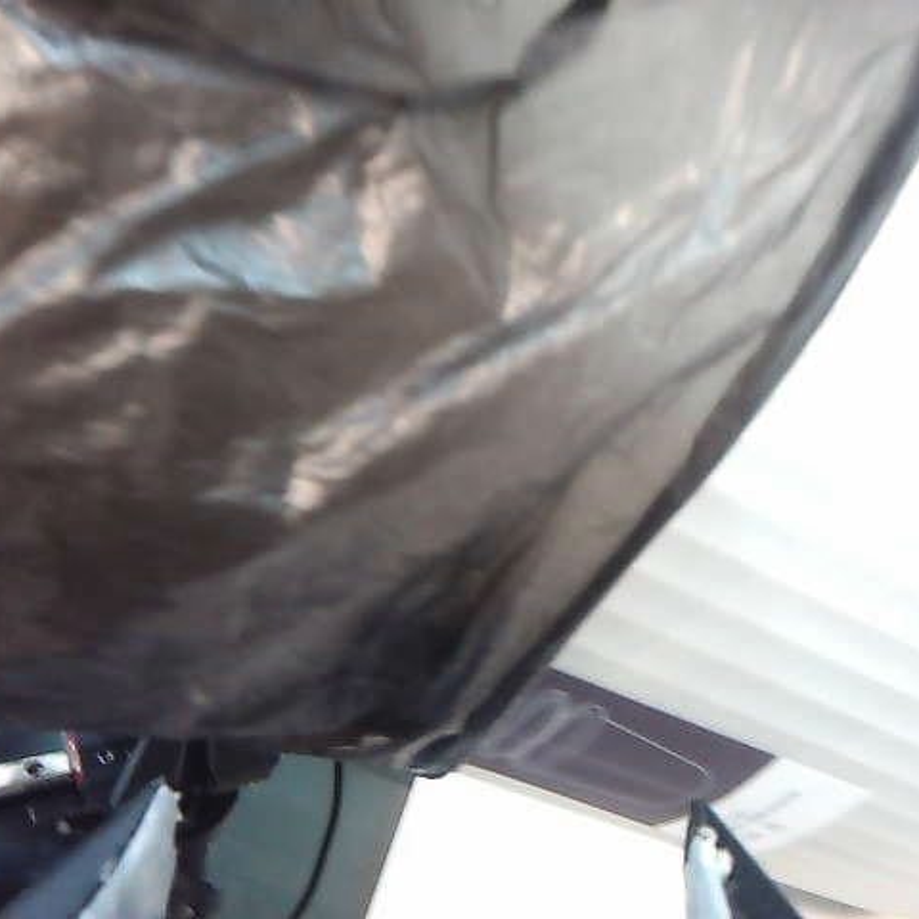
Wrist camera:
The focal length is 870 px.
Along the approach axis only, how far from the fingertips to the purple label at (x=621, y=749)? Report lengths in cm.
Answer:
5.4 cm
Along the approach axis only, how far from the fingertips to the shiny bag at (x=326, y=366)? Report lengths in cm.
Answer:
2.3 cm
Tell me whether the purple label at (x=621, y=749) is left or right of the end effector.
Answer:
right
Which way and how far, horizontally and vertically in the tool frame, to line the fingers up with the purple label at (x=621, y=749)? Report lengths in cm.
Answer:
right by 3.0 cm and down by 5.6 cm
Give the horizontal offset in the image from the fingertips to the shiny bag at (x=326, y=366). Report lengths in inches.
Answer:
left by 0.4 in
